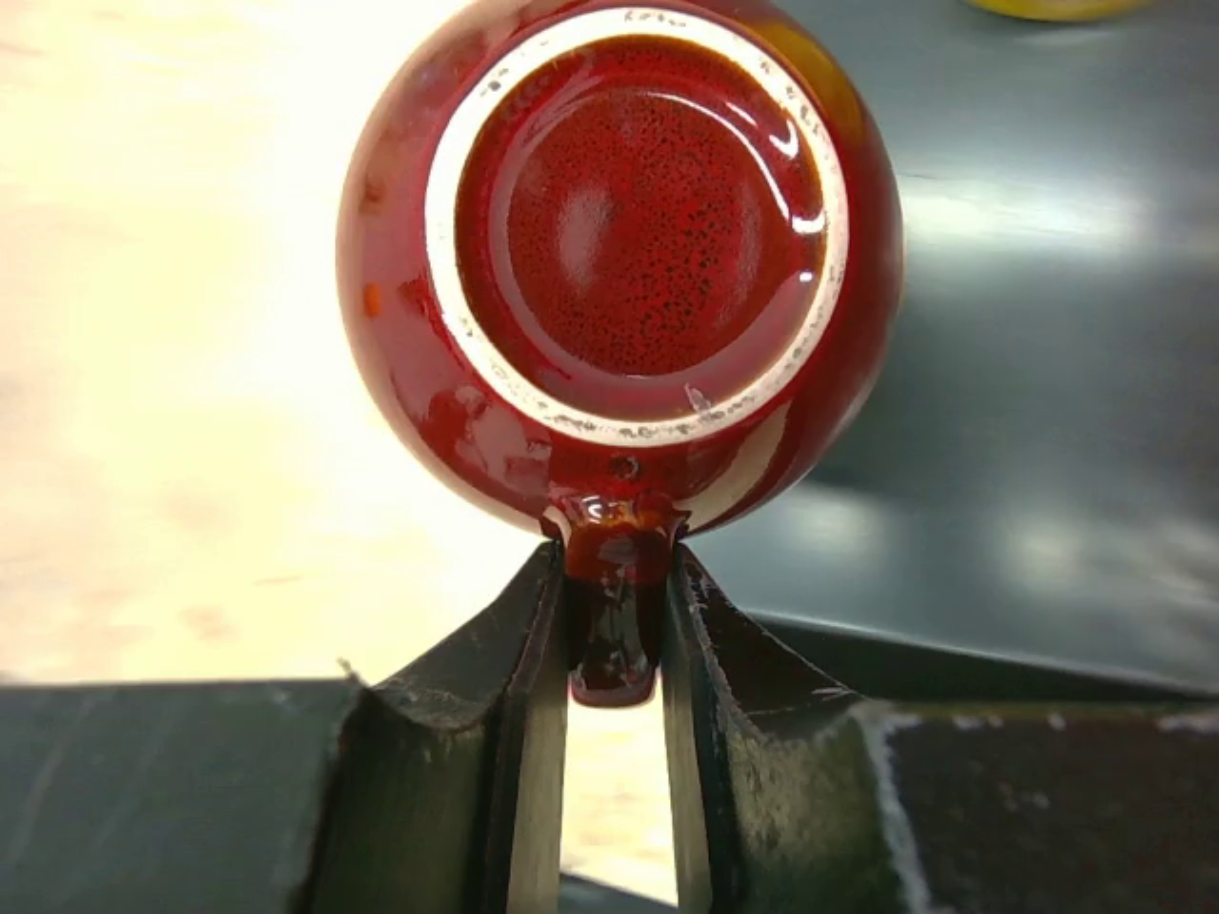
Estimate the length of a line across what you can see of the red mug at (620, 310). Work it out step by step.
True span ≈ 8.1 cm
Opposite edges: (413, 451), (878, 135)
Apparent span = √((878 - 413)² + (451 - 135)²) = 562 px
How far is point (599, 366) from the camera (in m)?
0.100
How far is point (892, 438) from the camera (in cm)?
22.6
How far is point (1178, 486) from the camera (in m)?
0.203
